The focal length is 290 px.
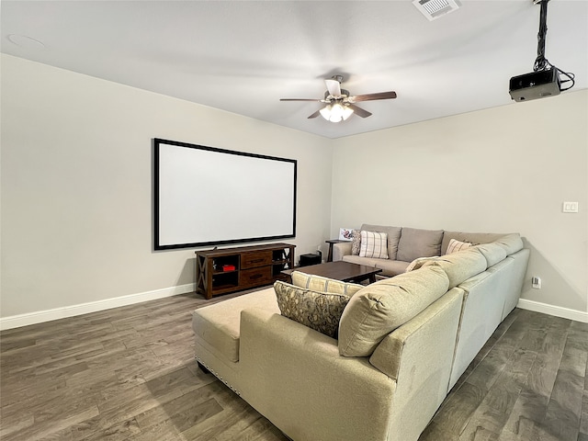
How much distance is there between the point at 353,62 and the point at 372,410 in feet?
8.79

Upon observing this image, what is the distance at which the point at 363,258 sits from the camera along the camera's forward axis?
4305mm

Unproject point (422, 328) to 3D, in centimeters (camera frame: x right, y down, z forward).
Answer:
(56, 47, 126)

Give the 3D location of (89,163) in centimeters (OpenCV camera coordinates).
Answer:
(-221, -62, 311)

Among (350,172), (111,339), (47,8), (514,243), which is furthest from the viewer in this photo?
(350,172)

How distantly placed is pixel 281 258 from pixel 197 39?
10.3 ft

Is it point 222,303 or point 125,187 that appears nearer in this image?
point 222,303

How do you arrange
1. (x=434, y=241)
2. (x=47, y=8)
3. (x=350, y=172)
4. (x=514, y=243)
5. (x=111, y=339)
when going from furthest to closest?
(x=350, y=172), (x=434, y=241), (x=514, y=243), (x=111, y=339), (x=47, y=8)

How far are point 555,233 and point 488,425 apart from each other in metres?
2.78

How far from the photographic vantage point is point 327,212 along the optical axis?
5.81m

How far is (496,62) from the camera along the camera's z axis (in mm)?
2598

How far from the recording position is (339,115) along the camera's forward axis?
124 inches

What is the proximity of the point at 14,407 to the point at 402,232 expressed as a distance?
4.43m

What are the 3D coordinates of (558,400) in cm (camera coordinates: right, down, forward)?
(176, 119, 191)

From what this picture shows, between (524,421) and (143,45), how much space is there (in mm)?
3847

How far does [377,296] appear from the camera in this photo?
1.21 meters

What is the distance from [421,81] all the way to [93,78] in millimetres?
3498

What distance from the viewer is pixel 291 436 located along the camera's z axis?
4.89 feet

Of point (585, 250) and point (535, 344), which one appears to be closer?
point (535, 344)

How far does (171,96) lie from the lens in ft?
11.9

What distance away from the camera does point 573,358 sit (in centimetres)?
243

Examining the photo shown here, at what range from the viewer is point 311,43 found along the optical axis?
235 centimetres

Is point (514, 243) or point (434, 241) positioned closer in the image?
point (514, 243)
